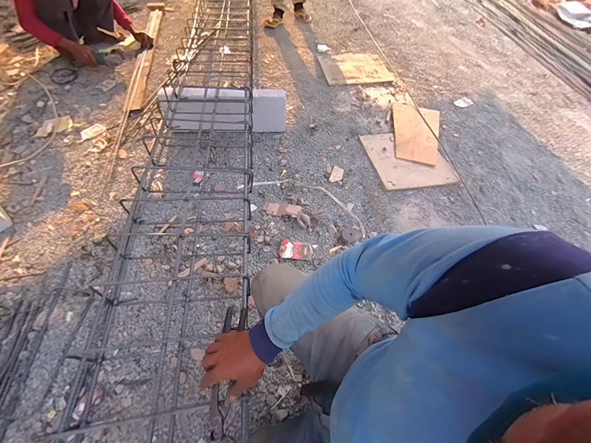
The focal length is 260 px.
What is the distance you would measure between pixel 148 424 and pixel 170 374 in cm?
11.9

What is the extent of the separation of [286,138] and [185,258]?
787mm

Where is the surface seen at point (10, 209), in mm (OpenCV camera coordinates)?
(-1144, -47, 1045)

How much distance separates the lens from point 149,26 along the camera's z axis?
6.565 feet

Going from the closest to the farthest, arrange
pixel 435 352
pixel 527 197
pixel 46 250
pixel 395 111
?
pixel 435 352 < pixel 46 250 < pixel 527 197 < pixel 395 111

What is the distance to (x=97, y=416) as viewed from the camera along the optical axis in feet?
2.319

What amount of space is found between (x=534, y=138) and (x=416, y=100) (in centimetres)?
70.3

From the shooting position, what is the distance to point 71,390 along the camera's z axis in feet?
2.424

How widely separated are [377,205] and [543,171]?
987 millimetres

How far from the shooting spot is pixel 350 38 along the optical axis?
204.2cm

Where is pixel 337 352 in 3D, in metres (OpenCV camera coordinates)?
(0.087, 0.274, 0.546)

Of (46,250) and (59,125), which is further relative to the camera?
(59,125)

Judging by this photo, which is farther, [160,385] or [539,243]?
[160,385]

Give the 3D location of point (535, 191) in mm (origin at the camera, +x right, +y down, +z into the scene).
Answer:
(1182, -149, 1285)

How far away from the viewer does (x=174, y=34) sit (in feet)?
6.545

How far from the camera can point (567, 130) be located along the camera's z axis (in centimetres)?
163.1

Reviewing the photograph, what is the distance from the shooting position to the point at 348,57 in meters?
1.878

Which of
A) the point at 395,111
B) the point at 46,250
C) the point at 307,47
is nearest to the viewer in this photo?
the point at 46,250

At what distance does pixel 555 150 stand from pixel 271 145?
1.620 m

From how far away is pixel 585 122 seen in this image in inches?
66.94

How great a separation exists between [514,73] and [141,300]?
279.1 centimetres

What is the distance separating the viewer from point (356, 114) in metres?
1.537

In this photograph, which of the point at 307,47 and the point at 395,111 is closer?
the point at 395,111
